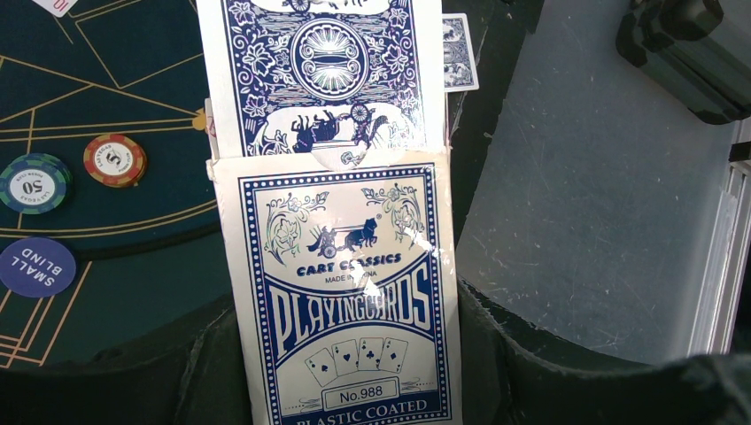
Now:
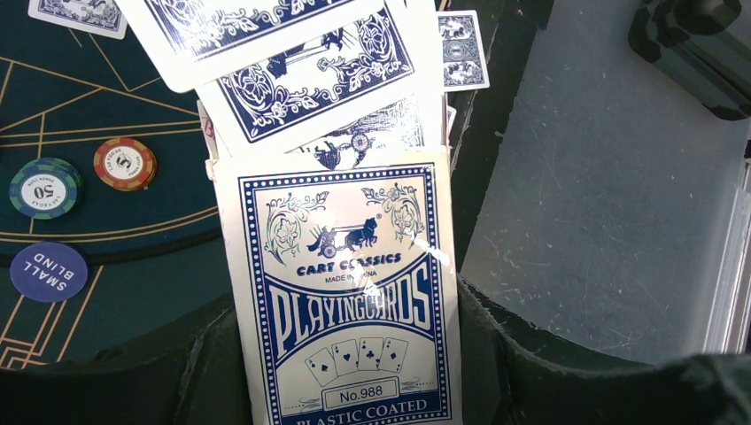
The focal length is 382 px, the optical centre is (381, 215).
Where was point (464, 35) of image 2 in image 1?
[454, 38]
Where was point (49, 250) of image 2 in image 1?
[37, 245]
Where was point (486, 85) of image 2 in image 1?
[476, 87]
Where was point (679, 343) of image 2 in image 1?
[665, 342]
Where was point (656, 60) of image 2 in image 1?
[642, 65]
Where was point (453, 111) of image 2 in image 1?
hidden
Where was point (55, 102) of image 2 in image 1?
[45, 98]
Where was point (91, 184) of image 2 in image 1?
[81, 180]
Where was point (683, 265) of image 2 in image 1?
[669, 266]
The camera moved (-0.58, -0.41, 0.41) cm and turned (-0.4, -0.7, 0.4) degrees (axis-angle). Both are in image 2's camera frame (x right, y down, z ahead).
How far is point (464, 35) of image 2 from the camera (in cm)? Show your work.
Same point in image 1: (454, 38)
Lens distortion: small
With the camera's turn undone = (454, 38) rotated by (0.4, 0.7, -0.4) degrees = (458, 34)
Parallax in x = 458 − 464 = -6 px, too small to triangulate
Estimated depth ≈ 41.3 cm
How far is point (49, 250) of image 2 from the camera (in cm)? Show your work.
Same point in image 1: (37, 245)
Lens distortion: small
With the camera's turn undone = (37, 245) rotated by (0.4, 0.7, -0.4) degrees = (46, 244)
Parallax in y = 244 − 250 = -6 px, too small to triangulate
Estimated depth ≈ 28.2 cm
